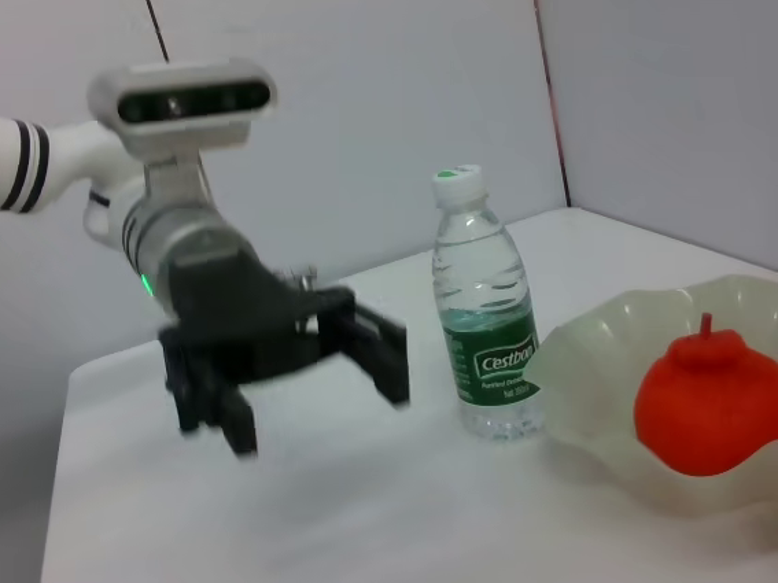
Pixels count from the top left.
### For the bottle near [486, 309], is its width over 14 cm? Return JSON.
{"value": false}

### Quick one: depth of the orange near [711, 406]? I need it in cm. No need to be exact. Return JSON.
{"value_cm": 44}

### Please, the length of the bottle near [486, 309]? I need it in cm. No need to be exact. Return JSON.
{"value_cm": 19}

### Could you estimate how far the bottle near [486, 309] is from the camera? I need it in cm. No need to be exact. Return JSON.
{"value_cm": 52}

